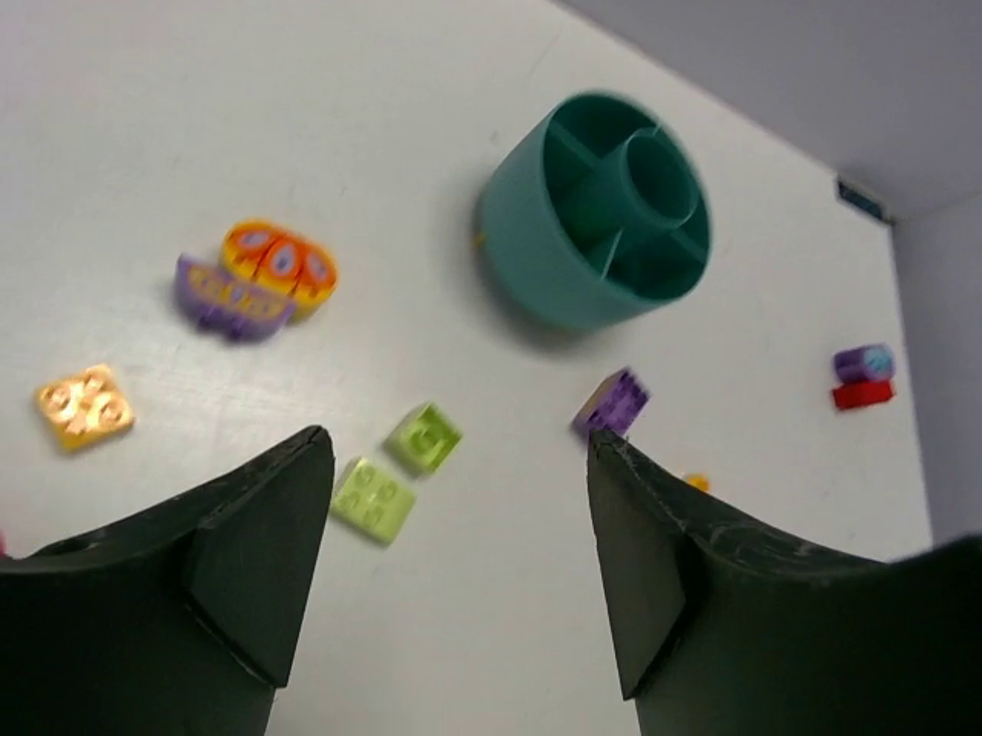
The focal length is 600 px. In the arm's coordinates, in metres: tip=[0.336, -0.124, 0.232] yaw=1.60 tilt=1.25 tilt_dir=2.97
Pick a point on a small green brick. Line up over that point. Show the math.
Small green brick: pixel (373, 502)
Going straight down, the gripper lands at: (260, 506)
Error right in the picture ≈ 0.057 m
Error up in the picture ≈ 0.004 m
Picture right, in the arm's axes = (cos(yaw), sin(yaw)) = (cos(1.60), sin(1.60)) = (-0.029, 1.000)
Picture up, in the arm's axes = (-sin(yaw), cos(yaw)) = (-1.000, -0.029)
Move = error right · picture right + error up · picture up = 0.057 · (-0.029, 1.000) + 0.004 · (-1.000, -0.029) = (-0.006, 0.057) m
Target = tip + move = (0.336, -0.124) + (-0.006, 0.057) = (0.330, -0.067) m
Length of the move = √((-0.006)² + 0.057²) = 0.057 m
Already lined up (within 0.02 m)? 0.057 ≥ 0.02, so no
